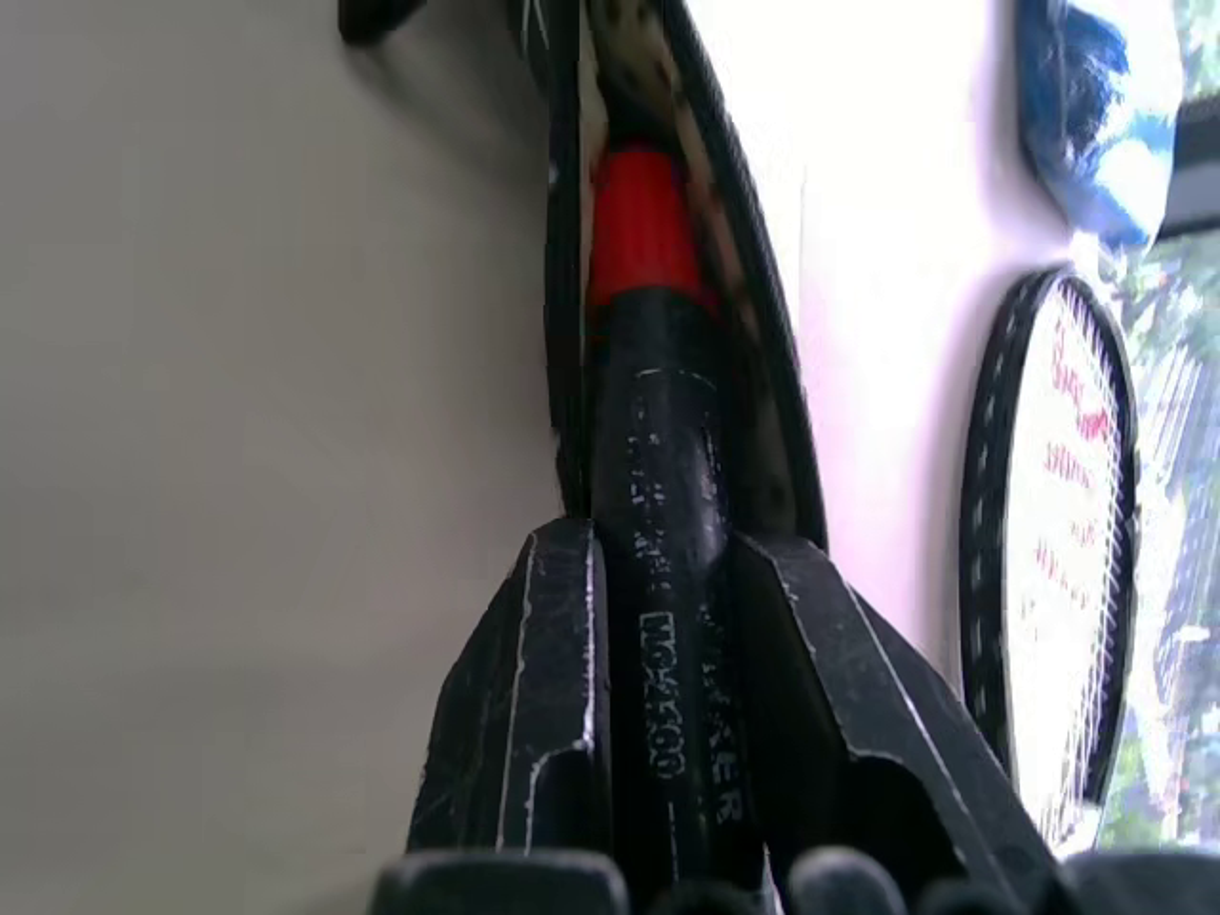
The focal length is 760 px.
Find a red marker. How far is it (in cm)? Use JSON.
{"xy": [641, 248], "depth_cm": 10.5}
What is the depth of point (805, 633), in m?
0.067
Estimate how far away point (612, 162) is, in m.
0.111
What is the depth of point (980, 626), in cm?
27.1
